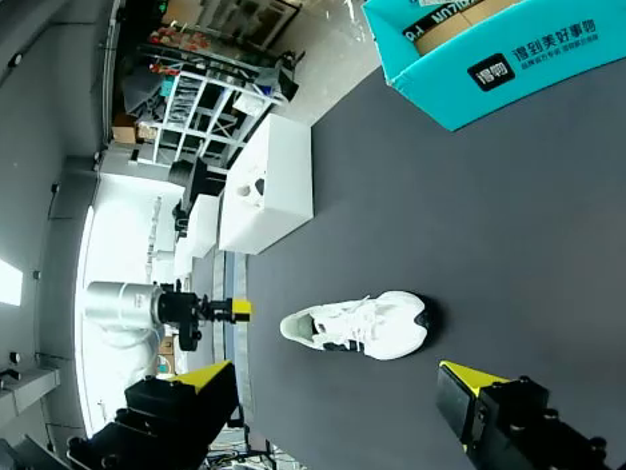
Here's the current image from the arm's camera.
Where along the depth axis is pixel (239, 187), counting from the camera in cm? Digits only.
96
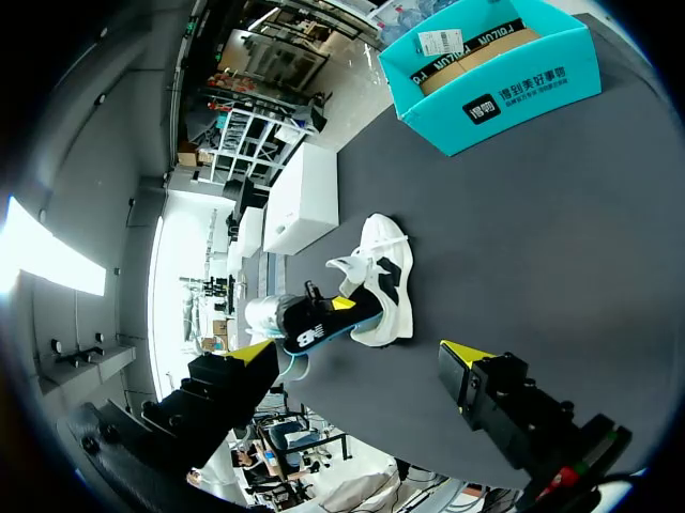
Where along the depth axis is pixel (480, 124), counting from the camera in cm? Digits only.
30
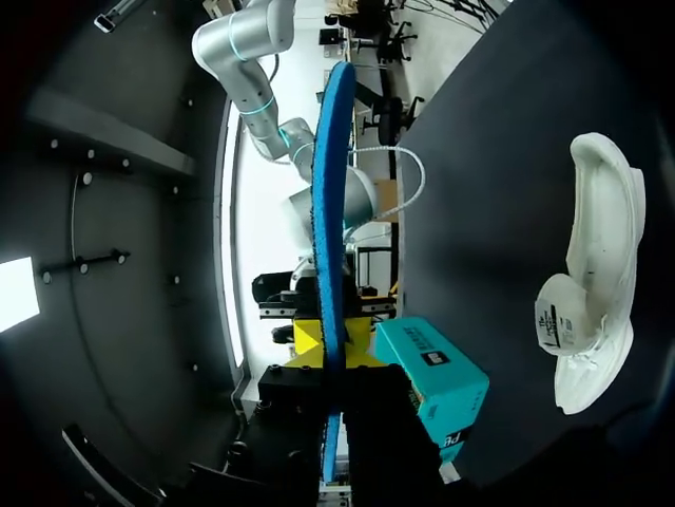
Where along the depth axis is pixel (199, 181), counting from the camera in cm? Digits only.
276
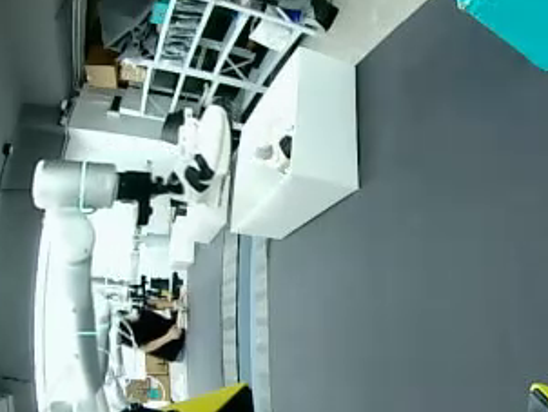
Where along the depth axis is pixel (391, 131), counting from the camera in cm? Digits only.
64
